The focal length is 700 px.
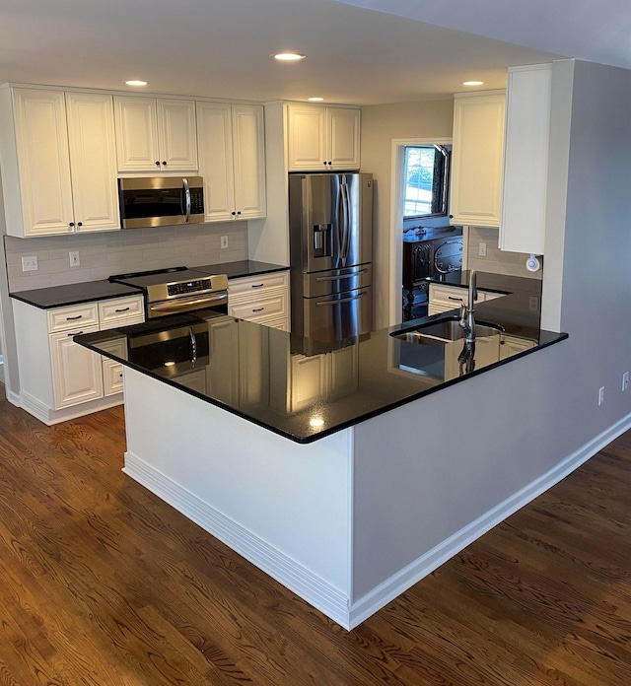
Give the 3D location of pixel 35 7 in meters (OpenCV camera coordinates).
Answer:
(-0.93, -1.12, 2.32)

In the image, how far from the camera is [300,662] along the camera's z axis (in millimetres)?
2543

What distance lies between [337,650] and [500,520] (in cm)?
127

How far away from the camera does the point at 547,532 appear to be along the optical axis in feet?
11.2

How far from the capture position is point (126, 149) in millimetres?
5066

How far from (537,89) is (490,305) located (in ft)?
4.25

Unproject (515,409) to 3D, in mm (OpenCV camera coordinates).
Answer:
(1005, 335, 3506)

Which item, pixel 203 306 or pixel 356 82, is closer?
pixel 356 82

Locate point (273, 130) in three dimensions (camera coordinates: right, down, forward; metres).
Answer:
(-0.35, -1.77, 5.80)

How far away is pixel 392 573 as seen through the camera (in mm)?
2934

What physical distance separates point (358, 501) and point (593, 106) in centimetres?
240

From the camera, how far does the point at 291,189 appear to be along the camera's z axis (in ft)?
19.2

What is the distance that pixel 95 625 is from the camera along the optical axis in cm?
276

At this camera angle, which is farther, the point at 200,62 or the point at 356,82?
the point at 356,82

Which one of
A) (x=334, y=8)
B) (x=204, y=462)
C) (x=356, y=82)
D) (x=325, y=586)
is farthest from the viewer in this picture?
(x=356, y=82)

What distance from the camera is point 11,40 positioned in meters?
2.95

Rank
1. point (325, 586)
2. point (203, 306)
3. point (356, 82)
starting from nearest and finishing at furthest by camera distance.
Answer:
point (325, 586)
point (356, 82)
point (203, 306)

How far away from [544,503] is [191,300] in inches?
114

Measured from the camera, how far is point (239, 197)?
5863mm

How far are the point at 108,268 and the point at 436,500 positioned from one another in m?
3.37

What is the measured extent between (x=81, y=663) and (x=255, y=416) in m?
1.11

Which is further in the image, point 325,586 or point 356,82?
point 356,82

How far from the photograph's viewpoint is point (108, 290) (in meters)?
5.02
